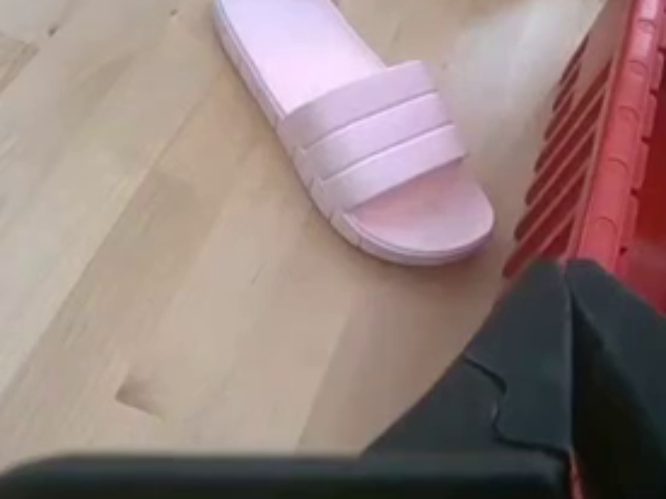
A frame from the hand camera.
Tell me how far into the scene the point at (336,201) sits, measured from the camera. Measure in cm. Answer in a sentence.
The distance between the camera and the point at (336,201) comes out to 47.8 centimetres.
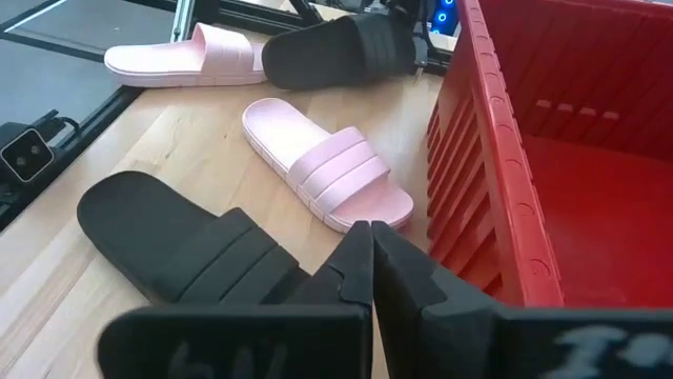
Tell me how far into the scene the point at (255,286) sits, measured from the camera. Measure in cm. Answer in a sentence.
The distance between the camera and the point at (255,286) comes out to 26.5 centimetres.
